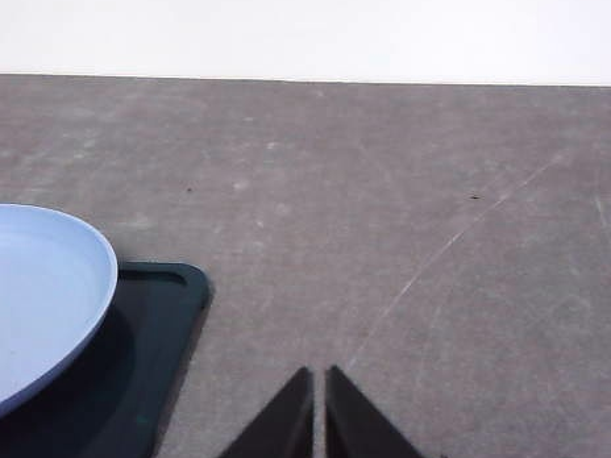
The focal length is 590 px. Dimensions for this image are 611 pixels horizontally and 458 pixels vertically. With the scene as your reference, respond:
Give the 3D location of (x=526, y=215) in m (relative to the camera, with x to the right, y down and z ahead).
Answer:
(0.163, -0.010, 0.437)

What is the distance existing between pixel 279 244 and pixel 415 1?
0.38 m

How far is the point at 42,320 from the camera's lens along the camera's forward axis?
1.057 feet

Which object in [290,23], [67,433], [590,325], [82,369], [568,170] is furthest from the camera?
[290,23]

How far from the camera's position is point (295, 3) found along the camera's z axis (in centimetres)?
65.6

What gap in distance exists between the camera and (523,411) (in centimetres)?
27.9

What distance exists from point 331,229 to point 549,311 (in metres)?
0.15

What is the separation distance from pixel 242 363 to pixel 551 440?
0.495 feet

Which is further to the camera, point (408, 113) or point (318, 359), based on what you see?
point (408, 113)

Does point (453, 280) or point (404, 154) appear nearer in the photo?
point (453, 280)

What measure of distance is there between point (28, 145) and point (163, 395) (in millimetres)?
356

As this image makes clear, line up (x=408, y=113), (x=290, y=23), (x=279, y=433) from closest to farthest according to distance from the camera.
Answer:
(x=279, y=433) → (x=408, y=113) → (x=290, y=23)

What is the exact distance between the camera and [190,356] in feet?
1.02

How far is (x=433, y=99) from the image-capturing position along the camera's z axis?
0.65 meters

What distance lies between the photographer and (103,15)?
678 millimetres

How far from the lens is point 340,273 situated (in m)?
0.38

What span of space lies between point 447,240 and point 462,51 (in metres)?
0.34

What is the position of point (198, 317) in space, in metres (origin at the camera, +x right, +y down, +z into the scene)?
(-0.060, 0.050, 0.334)

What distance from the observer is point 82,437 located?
0.26 metres

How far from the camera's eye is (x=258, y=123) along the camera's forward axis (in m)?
0.59

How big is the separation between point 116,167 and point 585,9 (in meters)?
0.51

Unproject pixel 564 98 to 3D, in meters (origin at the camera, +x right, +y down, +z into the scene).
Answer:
(0.286, -0.145, 0.659)
